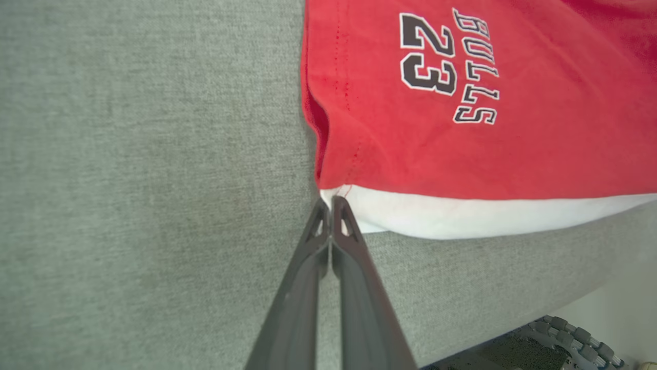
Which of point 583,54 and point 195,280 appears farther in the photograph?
point 583,54

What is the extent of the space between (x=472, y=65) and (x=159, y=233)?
0.151m

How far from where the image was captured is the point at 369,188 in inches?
3.99

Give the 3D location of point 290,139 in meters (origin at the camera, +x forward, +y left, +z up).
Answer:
(0.094, 0.013, 0.014)

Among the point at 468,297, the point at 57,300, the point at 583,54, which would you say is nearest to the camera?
the point at 57,300

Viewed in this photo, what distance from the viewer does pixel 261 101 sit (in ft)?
0.306

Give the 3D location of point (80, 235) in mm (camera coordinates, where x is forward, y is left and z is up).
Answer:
(76, 78, -18)

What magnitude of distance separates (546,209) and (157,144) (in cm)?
18.3

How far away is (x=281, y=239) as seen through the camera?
91mm

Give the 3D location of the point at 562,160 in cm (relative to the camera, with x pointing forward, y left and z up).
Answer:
(13.4, -13.2, 1.0)

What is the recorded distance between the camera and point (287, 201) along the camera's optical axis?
0.092 m

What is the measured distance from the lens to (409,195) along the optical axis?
0.107m

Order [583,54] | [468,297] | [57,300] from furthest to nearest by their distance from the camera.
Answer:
[583,54] → [468,297] → [57,300]

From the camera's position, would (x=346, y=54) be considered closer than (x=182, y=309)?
No

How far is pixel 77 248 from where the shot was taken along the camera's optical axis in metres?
0.075

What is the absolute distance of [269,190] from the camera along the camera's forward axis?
9.1cm

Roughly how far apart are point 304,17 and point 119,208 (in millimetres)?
98

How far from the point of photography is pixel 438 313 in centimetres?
11.1

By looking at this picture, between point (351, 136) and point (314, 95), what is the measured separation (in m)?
0.021

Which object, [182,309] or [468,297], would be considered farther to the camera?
[468,297]

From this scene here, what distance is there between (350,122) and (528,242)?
11.7 centimetres

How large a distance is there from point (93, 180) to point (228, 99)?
0.050m

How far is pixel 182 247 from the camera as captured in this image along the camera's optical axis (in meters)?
0.083
